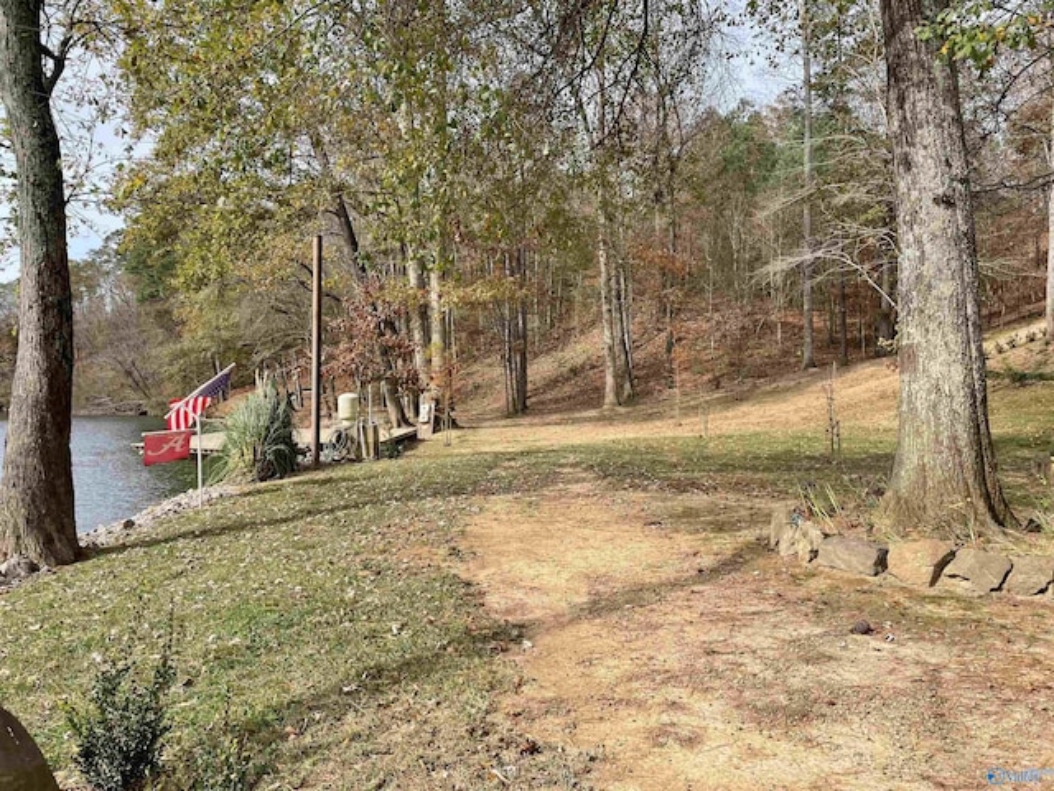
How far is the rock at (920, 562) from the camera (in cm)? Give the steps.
Opposite edges: (886, 557), (953, 557)
Actual span ≈ 39.5 cm
Apparent span = 953 - 886 = 67 px
Focal length ≈ 730 px
Depth = focal length × actual span / apparent span = 730 × 39.5 / 67 = 430.4 cm
